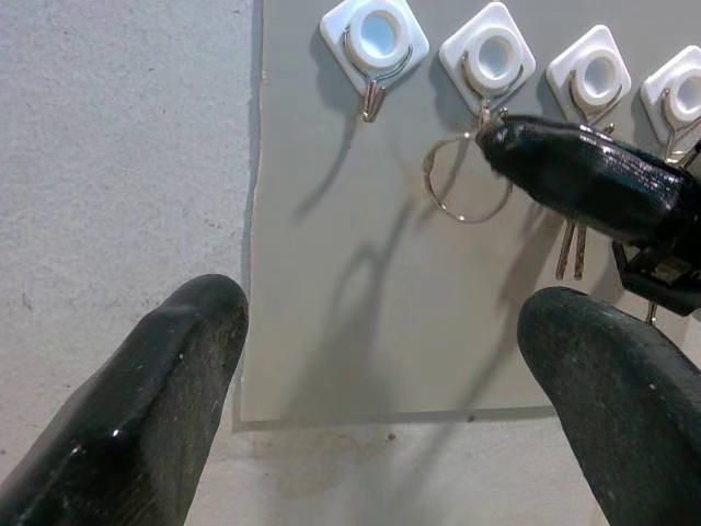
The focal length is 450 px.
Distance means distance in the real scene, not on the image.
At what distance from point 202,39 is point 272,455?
22.3 cm

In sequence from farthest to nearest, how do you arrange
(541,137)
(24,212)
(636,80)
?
(636,80) > (24,212) > (541,137)

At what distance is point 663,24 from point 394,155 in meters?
0.174

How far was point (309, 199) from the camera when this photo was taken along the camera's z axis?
0.732 feet

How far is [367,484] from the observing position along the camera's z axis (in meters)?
0.280

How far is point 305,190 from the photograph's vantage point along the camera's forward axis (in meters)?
0.221

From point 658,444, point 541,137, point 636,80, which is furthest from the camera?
point 636,80

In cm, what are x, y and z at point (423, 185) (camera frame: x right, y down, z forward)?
(3.7, -4.2, 23.5)

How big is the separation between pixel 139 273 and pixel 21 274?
51 mm

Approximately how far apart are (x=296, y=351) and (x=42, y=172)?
0.147 metres

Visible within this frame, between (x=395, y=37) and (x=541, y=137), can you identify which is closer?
(x=541, y=137)

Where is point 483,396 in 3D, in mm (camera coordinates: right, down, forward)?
(83, 84, 282)

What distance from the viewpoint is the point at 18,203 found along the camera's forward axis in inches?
7.69

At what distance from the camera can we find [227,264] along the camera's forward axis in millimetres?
224

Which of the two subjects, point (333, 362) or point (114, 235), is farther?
point (333, 362)

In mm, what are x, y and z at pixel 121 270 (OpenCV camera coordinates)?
(-113, 2, 213)

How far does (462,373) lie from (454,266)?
0.070m

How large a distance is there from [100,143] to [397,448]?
23.6 cm

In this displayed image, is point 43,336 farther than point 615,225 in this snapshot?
Yes

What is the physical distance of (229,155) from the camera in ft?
0.693

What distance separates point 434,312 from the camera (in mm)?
257

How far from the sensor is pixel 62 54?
0.611 ft

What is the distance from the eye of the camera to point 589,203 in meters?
0.163
